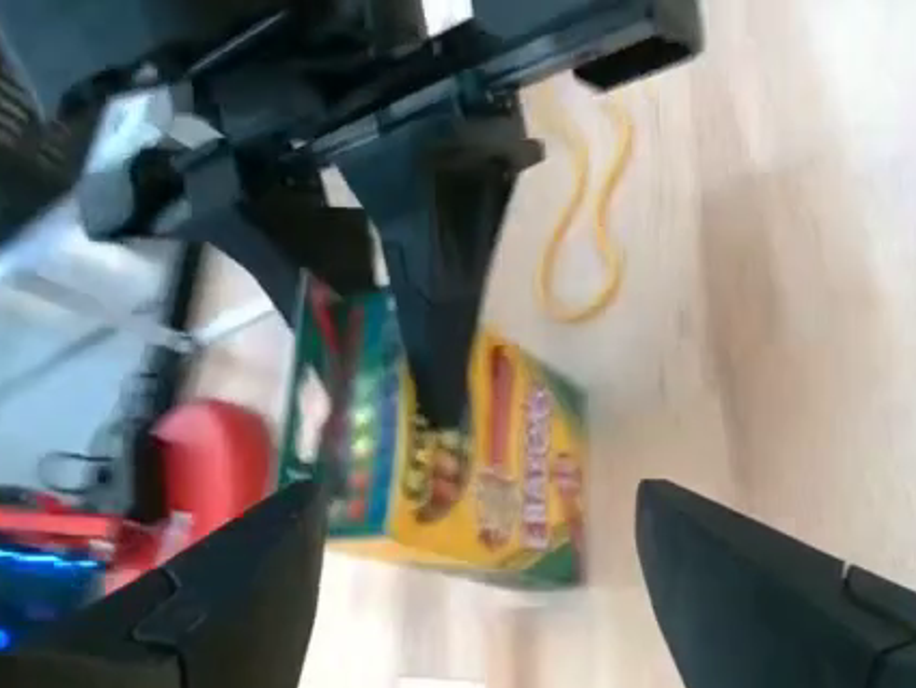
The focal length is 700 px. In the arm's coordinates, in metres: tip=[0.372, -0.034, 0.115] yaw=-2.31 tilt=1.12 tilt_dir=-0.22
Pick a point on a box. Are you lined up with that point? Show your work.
Box: at (529, 479)
Going straight down, the gripper lands at: (798, 636)
Error right in the image: about -0.051 m
Error up in the image: about 0.048 m
Image right, in the arm's axes = (cos(yaw), sin(yaw)) = (cos(-2.31), sin(-2.31)) = (-0.674, -0.739)
Image up, in the arm's axes = (-sin(yaw), cos(yaw)) = (0.739, -0.674)
Move = error right * image right + error up * image up = -0.051 * (-0.674, -0.739) + 0.048 * (0.739, -0.674) = (0.070, 0.005) m
New position = tip + move = (0.372, -0.034) + (0.070, 0.005) = (0.442, -0.029) m
Distance to move = sqrt(0.070^2 + 0.005^2) = 0.070 m
Lined up (within 0.02 m)? 0.070 >= 0.02, so no
